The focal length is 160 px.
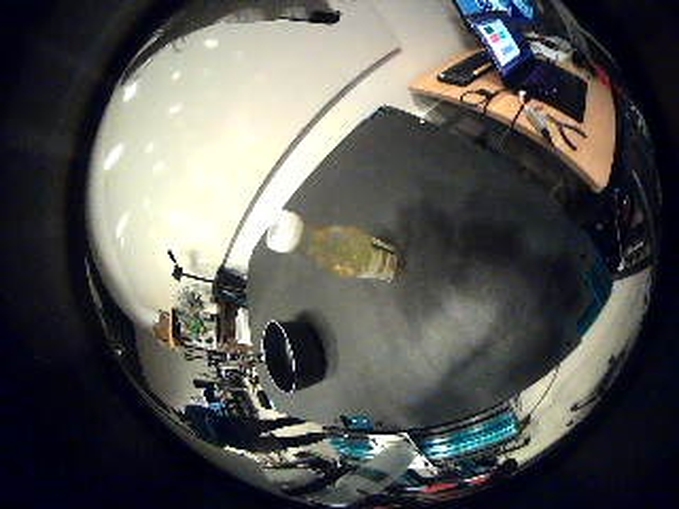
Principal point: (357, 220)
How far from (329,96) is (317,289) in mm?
702

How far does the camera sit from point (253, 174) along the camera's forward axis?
0.622 m

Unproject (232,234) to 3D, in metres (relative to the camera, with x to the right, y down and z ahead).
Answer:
(-0.833, 0.128, 0.746)

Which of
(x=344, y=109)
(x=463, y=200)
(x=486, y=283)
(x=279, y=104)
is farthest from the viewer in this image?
(x=344, y=109)

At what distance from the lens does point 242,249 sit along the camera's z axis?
842 millimetres

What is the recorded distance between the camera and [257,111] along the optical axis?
46.7cm

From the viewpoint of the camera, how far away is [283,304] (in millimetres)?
460

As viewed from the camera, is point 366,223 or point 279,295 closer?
point 366,223

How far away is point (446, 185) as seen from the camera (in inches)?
12.00

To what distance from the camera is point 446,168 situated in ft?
1.053

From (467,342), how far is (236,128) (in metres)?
0.925

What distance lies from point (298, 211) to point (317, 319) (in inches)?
17.60

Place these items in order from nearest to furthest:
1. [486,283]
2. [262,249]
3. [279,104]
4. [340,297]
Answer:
[486,283] < [340,297] < [279,104] < [262,249]

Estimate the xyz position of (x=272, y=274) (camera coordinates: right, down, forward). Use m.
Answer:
(-0.427, 0.266, 0.584)

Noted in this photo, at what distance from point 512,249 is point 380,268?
0.211 metres

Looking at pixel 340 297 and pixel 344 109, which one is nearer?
pixel 340 297

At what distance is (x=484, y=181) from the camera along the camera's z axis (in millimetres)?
261

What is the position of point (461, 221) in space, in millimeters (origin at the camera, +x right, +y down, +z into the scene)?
(159, 16, 260)

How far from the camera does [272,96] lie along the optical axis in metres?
0.456

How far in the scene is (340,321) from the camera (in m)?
0.312

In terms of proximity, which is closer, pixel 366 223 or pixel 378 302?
pixel 378 302

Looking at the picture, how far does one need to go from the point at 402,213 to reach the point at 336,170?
0.357m
